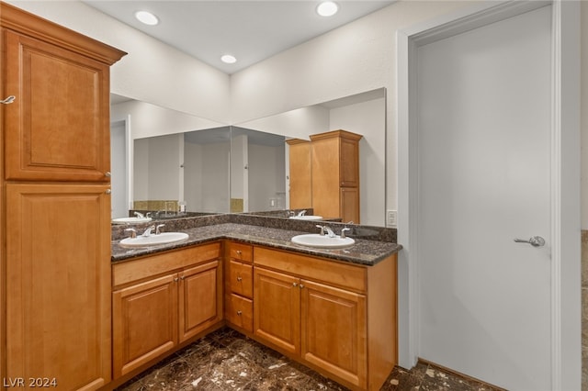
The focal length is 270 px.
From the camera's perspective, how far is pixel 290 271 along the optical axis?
6.16ft

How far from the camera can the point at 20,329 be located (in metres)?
1.26

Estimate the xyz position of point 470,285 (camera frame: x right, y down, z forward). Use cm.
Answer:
(117, 60, 178)

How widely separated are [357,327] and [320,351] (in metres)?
0.36

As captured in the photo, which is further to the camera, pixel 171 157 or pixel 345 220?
pixel 171 157

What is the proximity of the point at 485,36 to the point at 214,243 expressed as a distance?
2424 mm

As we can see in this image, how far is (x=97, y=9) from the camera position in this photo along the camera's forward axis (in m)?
2.05

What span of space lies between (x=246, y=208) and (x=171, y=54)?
1691mm

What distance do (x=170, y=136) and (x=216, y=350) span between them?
196cm

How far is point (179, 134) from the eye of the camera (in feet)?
8.93

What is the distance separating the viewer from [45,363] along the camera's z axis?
134cm

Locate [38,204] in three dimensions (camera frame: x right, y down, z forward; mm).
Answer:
(-1254, 43, 1317)

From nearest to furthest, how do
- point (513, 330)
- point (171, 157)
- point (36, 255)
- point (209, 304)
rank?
point (36, 255), point (513, 330), point (209, 304), point (171, 157)

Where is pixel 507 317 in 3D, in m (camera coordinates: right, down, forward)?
(1.31, 0.75, 1.65)

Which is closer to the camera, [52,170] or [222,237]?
[52,170]

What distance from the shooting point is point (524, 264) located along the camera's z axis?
161cm

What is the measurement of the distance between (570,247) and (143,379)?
260cm

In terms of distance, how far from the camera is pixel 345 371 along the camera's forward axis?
162cm

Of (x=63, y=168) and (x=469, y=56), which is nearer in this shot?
(x=63, y=168)

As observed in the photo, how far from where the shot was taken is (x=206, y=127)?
116 inches

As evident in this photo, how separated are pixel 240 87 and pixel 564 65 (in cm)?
269

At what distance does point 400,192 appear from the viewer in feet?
6.23

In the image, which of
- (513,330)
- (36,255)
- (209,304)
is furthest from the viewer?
(209,304)
